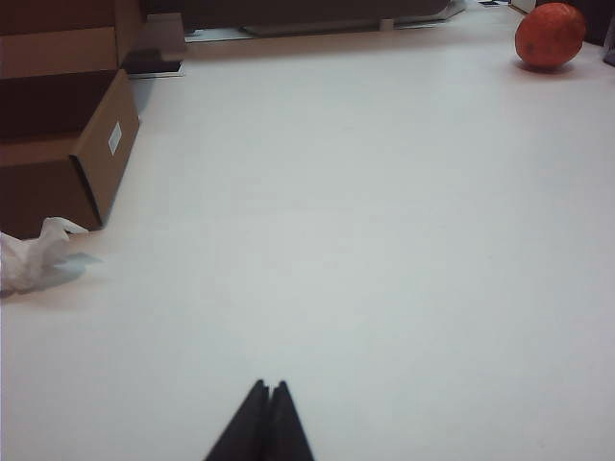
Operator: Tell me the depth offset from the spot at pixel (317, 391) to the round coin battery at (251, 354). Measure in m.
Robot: I'd need a view that shows the round coin battery, and this one doesn't.
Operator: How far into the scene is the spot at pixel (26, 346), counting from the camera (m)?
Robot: Depth: 0.252 meters.
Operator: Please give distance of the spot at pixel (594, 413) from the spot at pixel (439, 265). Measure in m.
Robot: It comes to 0.116 meters.
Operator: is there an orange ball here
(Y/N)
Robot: Y.
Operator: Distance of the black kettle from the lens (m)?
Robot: This image doesn't seem to have a black kettle in it.
